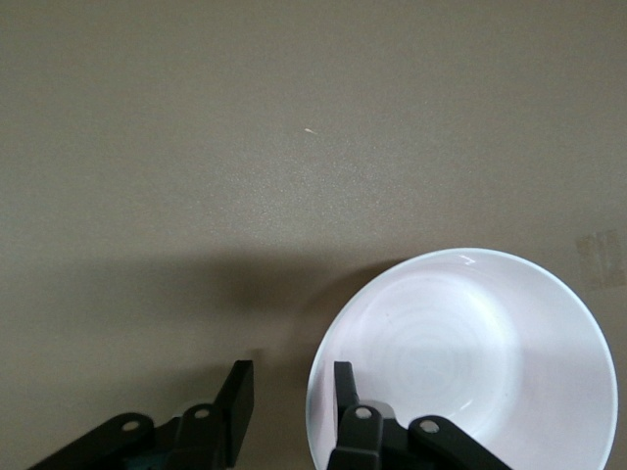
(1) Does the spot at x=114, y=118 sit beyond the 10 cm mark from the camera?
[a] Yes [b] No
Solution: [a] Yes
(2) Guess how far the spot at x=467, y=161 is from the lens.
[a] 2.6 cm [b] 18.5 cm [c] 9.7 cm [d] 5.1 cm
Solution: [b] 18.5 cm
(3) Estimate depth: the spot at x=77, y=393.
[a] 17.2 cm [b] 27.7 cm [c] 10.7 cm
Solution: [a] 17.2 cm
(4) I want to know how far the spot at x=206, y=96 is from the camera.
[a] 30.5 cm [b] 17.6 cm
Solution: [b] 17.6 cm
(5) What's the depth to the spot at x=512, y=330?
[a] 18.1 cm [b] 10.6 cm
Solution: [a] 18.1 cm
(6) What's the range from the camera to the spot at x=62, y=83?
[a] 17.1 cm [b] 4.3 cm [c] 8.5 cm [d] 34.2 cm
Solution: [a] 17.1 cm
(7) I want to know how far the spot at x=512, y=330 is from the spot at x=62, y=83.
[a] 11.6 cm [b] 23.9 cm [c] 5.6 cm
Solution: [b] 23.9 cm
